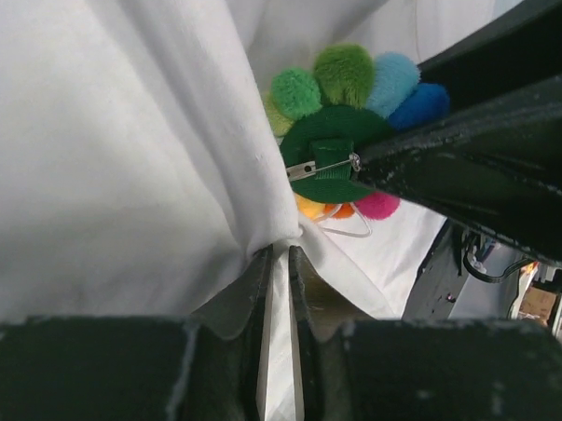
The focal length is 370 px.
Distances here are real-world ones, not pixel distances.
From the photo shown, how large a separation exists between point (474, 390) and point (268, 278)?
96 millimetres

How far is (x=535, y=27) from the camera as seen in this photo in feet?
0.41

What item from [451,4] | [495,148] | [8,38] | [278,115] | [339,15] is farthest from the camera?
[451,4]

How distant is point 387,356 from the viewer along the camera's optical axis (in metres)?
0.03

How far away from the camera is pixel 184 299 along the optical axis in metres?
0.12

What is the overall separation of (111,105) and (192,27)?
0.101ft

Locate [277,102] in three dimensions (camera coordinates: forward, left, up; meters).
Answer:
(0.128, 0.001, 0.038)

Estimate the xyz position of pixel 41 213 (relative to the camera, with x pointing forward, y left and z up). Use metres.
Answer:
(0.087, 0.057, -0.001)

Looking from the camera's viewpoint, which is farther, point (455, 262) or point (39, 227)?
point (455, 262)

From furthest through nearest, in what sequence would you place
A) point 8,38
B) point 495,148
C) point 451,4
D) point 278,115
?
point 451,4 → point 278,115 → point 495,148 → point 8,38

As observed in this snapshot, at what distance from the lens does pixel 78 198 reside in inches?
3.64

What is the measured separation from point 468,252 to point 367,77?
329mm

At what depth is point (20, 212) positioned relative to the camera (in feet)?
0.27

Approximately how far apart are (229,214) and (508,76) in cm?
11.6

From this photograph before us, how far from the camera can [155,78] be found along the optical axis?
102 millimetres

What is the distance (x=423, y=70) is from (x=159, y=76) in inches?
3.84

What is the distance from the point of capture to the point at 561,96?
9.7 centimetres

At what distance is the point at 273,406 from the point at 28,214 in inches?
5.80

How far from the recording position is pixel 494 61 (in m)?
0.13

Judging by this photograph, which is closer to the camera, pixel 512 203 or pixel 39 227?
pixel 39 227

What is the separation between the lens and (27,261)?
0.284 ft

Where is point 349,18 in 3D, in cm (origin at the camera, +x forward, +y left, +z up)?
(16.0, -3.0, 8.5)

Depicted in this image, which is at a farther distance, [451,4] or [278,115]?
[451,4]
